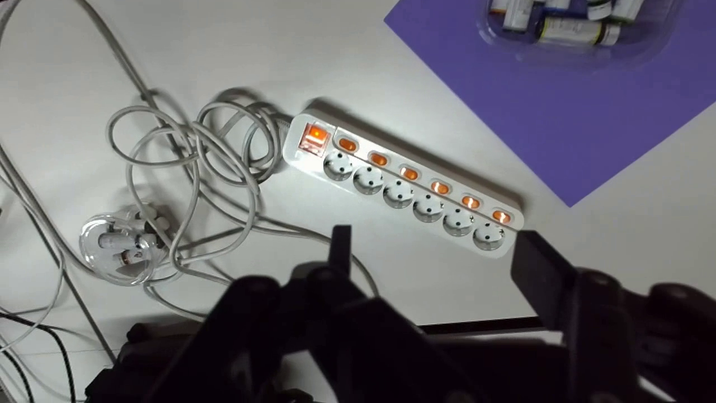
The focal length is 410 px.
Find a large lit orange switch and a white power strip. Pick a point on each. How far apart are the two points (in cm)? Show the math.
Large lit orange switch: at (314, 139), depth ≈ 50.9 cm
White power strip: at (414, 188), depth ≈ 51.1 cm
Gap across the image ≈ 13.8 cm
Depth gap = 51.1 - 50.9 = 0.2 cm
Distance = √(gap across the image² + depth gap²) = √(13.8² + 0.2²) = 13.8 cm
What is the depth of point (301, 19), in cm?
49.4
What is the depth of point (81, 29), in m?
0.547
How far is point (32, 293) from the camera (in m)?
0.763
